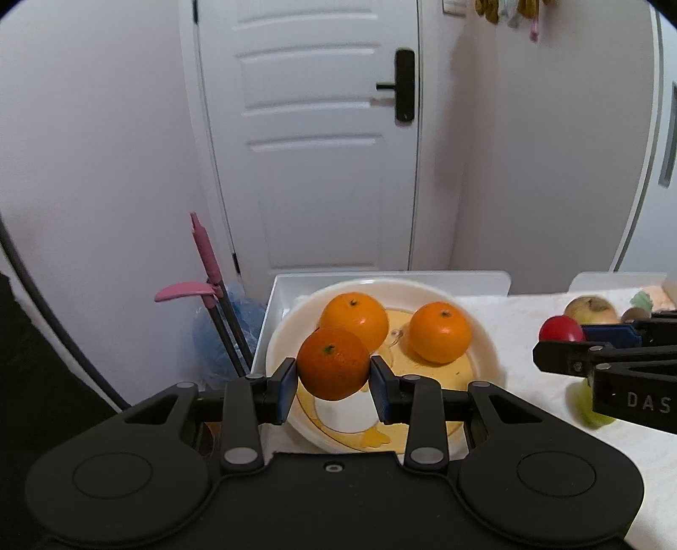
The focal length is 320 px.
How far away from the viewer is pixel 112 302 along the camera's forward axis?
61.8 centimetres

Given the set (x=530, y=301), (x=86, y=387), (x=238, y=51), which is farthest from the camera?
(x=238, y=51)

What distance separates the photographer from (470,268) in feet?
3.741

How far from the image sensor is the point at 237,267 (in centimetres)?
139.2

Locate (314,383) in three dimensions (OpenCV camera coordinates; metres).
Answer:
(-0.009, 0.041, 0.139)

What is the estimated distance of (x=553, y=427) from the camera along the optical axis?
0.201 feet

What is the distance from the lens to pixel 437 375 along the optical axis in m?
0.267

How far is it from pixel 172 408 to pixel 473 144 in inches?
46.95

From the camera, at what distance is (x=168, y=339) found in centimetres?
88.6

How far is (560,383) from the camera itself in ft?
0.813

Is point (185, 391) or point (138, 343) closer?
point (185, 391)

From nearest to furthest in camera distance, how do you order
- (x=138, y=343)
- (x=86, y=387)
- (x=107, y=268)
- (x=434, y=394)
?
(x=434, y=394), (x=86, y=387), (x=107, y=268), (x=138, y=343)

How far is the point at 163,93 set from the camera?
740 mm

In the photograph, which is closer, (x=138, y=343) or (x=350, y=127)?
(x=138, y=343)

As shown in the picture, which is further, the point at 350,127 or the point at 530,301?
the point at 350,127

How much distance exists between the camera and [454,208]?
3.954 ft

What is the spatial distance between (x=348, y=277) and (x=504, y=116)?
2.596 feet

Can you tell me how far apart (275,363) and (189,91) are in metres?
1.121

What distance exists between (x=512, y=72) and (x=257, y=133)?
2.873 feet

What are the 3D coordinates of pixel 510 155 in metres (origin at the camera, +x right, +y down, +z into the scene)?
(0.501, -0.392, 0.738)

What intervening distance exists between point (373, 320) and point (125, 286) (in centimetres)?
69.0

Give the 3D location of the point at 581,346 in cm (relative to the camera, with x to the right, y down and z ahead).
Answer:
(12.1, 2.6, 11.8)

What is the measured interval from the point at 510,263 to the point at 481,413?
2.931 ft
